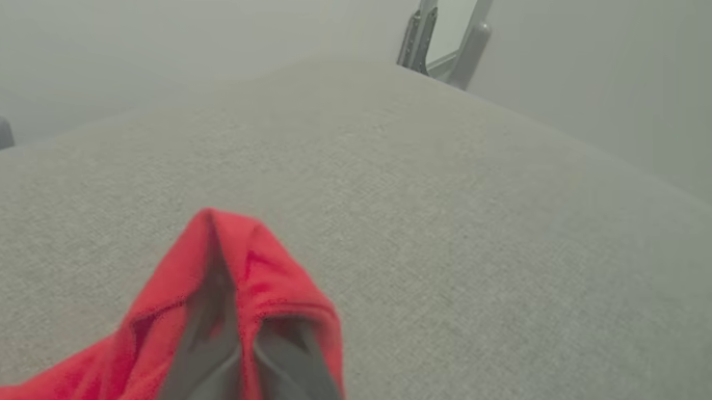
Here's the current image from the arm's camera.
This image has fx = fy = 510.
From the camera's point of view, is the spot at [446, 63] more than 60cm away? yep
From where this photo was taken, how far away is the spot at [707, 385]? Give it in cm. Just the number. 28.5
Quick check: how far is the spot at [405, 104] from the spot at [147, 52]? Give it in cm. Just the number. 41.4
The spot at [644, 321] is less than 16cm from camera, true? nope
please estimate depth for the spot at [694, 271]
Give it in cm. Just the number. 36.7
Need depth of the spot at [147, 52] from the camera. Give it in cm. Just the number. 69.4
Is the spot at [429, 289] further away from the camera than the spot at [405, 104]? nope
